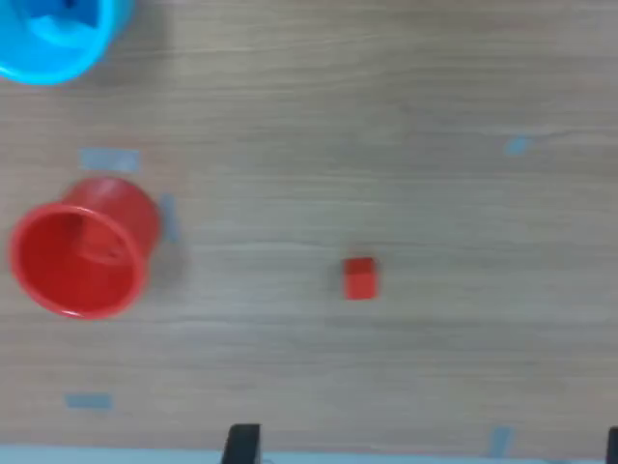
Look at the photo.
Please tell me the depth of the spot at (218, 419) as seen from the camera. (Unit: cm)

58.5 cm

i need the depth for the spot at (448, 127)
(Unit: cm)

43.4 cm

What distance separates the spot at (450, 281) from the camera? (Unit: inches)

19.6 in

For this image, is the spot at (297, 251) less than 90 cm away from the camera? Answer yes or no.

yes

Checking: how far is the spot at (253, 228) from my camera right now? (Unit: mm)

480 mm

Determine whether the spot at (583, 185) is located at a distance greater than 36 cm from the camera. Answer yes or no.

yes

